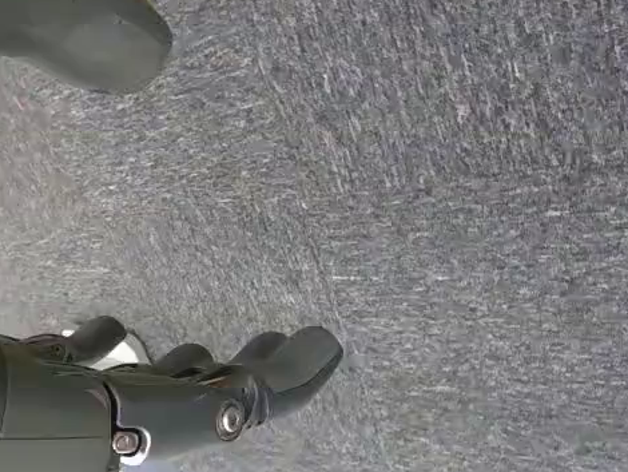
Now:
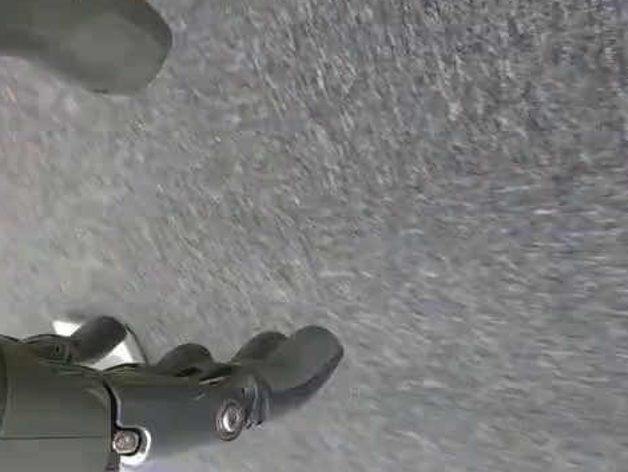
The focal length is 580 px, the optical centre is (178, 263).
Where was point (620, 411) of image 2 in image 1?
out of view
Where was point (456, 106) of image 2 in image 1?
[464, 108]
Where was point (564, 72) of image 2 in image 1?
[573, 72]
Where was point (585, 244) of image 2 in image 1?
[598, 245]
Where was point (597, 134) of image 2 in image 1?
[608, 134]
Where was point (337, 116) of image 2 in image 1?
[344, 120]
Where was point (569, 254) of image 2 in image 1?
[582, 256]
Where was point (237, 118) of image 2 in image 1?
[243, 123]
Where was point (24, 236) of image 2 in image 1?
[31, 243]
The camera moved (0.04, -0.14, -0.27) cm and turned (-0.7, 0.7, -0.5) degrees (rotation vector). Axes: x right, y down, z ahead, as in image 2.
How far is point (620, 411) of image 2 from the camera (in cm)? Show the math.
Match in image 1: out of view, so can't triangulate
Depth by eye ≈ 68.5 cm
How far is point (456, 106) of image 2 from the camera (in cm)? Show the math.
Match in image 1: (464, 108)
Lens distortion: small
Without the rotation = (464, 108) rotated by (0.7, -0.7, 0.5) degrees = (458, 104)
Disparity in x = 458 - 456 = 2 px, too small to triangulate
Depth by eye ≈ 62.2 cm
